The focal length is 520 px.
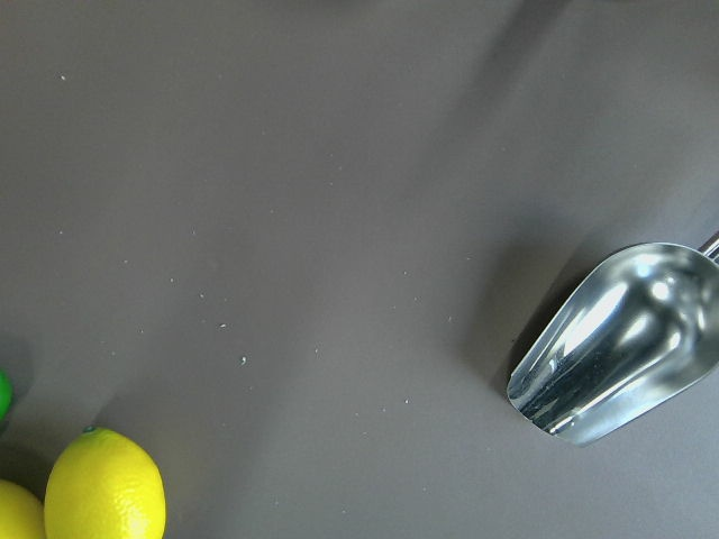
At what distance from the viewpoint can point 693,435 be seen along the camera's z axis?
35.9cm

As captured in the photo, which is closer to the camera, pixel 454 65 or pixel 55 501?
pixel 55 501

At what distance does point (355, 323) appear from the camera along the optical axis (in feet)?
1.151

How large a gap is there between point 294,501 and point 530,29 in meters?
0.357

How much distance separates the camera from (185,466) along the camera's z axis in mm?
352

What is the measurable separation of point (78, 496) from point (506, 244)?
11.92 inches

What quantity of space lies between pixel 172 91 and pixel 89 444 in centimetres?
22.8

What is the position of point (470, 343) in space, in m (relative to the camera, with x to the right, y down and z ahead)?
(0.074, 0.051, 0.353)

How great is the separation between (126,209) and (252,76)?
0.121 metres

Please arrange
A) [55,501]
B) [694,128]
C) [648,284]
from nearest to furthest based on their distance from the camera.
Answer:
1. [55,501]
2. [648,284]
3. [694,128]

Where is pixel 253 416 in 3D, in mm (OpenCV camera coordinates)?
(-73, 100, 352)

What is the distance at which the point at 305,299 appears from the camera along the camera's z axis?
0.350 metres

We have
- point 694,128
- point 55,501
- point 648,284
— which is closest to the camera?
point 55,501

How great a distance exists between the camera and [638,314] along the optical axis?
33.5 centimetres

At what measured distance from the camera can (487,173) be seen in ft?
1.148

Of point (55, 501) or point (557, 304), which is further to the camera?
point (557, 304)

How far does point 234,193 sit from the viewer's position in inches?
13.64

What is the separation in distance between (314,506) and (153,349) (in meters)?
0.153

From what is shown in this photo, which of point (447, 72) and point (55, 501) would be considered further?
point (447, 72)

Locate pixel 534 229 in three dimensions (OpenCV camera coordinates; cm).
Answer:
(11.7, -2.6, 35.2)

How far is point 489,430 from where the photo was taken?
35.5 cm

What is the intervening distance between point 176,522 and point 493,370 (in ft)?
0.786

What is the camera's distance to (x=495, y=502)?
357 millimetres
